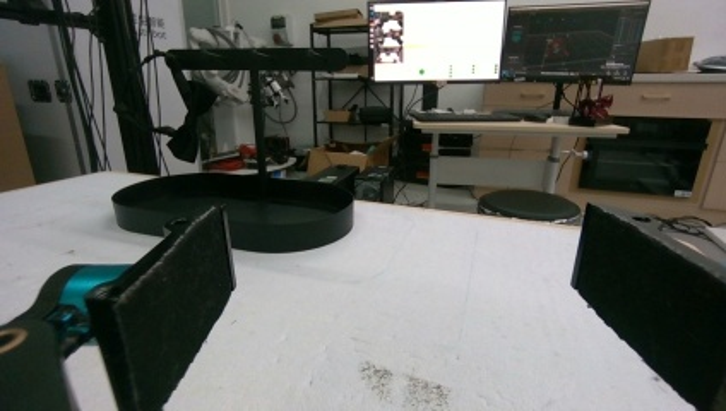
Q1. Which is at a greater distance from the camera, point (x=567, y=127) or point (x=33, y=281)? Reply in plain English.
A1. The farther one is point (x=567, y=127).

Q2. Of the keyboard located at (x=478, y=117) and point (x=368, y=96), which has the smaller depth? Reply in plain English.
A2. The keyboard located at (x=478, y=117) is closer to the camera.

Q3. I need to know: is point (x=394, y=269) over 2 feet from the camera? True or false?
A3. False

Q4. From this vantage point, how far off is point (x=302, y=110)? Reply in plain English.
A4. Roughly 11.4 feet.

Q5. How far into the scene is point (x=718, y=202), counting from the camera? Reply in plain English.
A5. Around 7.0 feet.

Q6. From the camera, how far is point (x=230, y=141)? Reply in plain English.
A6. Around 10.2 feet.

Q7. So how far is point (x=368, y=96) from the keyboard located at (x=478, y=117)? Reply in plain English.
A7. Somewhere around 6.3 feet.

